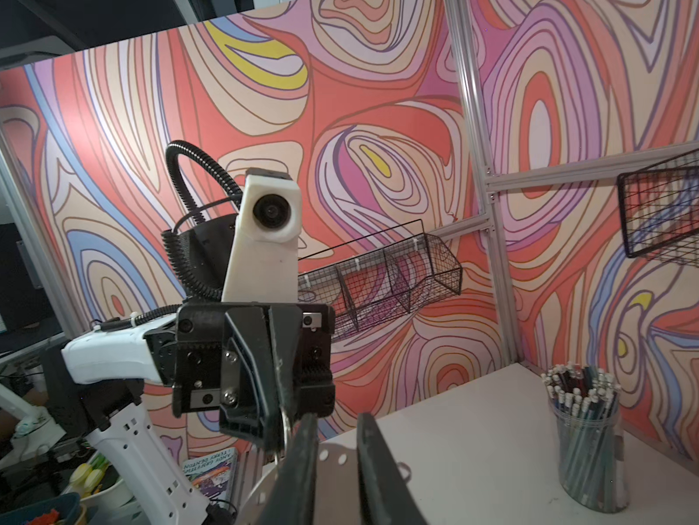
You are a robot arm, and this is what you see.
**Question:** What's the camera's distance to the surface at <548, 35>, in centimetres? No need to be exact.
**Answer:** Approximately 55 cm.

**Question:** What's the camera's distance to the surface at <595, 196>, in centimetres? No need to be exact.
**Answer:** Approximately 55 cm.

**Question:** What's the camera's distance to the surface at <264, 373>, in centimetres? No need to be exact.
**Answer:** Approximately 13 cm.

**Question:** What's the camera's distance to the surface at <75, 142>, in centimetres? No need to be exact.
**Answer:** Approximately 59 cm.

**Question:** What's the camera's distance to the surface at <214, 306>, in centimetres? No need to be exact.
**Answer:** Approximately 17 cm.

